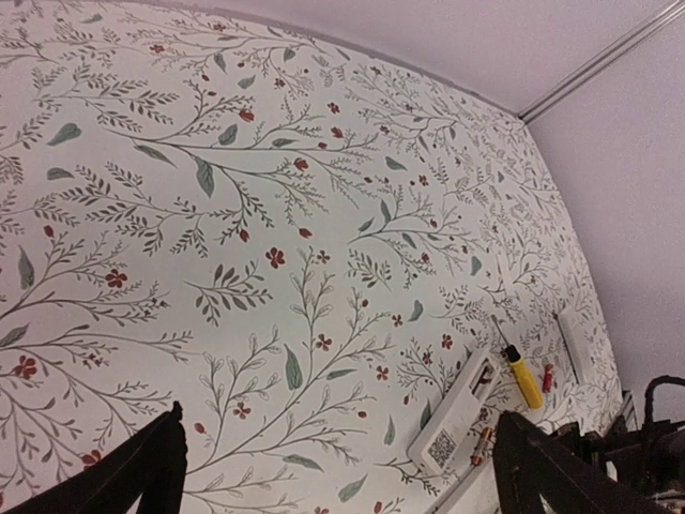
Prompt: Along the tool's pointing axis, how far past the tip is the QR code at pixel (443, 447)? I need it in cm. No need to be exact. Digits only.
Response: 12

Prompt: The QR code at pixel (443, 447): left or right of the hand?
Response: right

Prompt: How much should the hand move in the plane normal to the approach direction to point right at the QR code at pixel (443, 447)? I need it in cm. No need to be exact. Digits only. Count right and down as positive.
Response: [9, 19]

